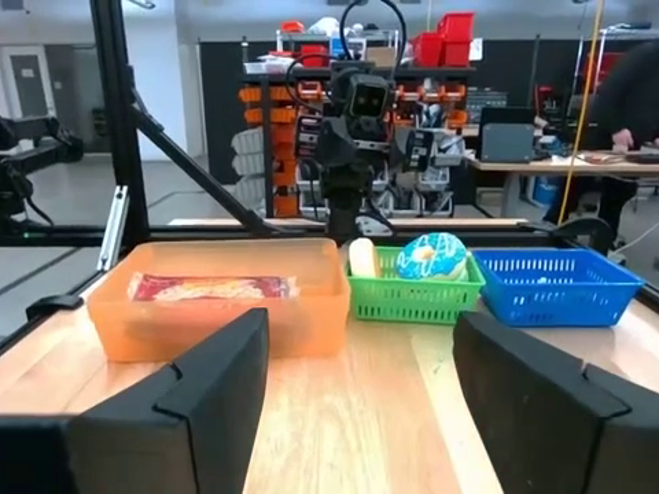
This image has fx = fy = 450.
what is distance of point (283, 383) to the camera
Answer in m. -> 0.395
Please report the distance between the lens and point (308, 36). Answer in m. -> 2.939
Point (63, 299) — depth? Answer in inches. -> 21.2
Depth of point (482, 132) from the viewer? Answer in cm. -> 218.1
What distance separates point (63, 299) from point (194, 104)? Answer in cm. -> 482.6
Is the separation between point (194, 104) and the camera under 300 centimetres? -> No
